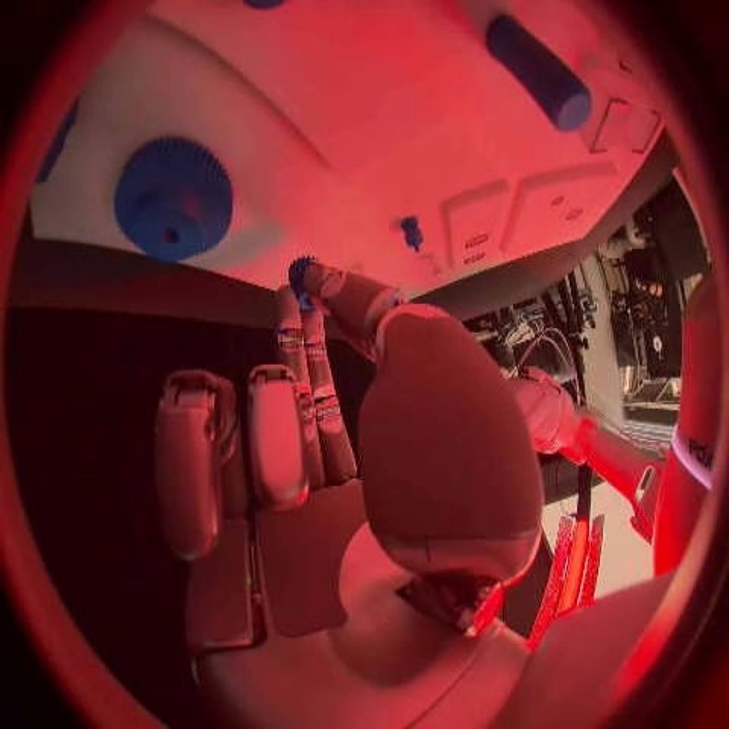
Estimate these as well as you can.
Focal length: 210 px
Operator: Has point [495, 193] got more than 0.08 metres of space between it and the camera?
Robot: yes
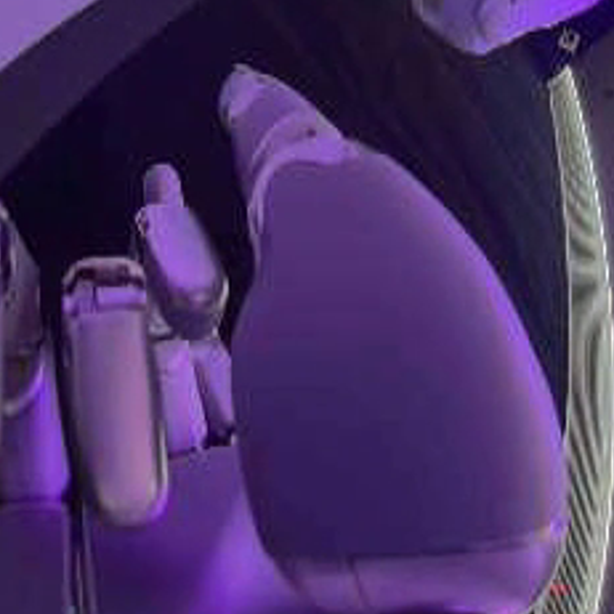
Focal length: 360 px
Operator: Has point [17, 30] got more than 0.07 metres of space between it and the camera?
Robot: yes
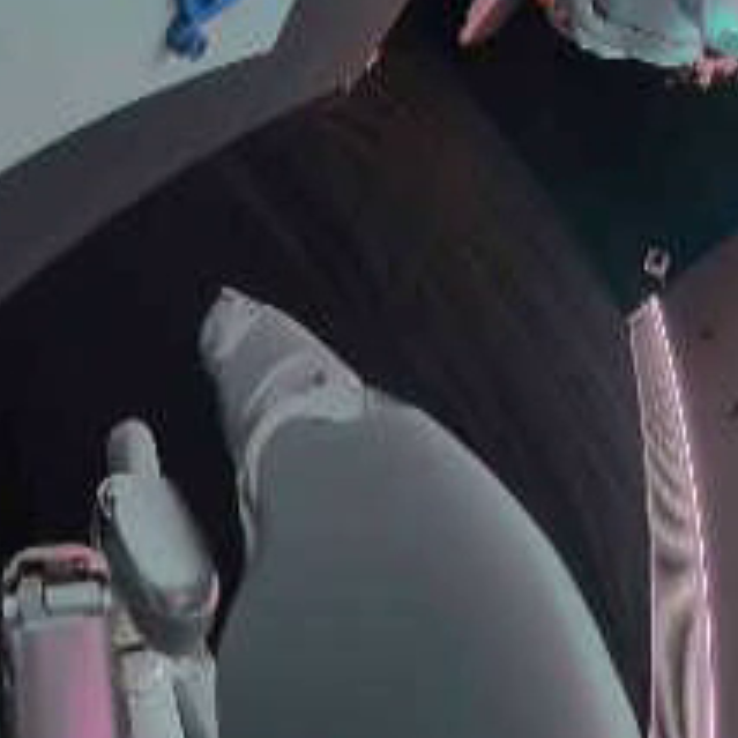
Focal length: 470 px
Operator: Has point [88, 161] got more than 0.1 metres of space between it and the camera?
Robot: yes
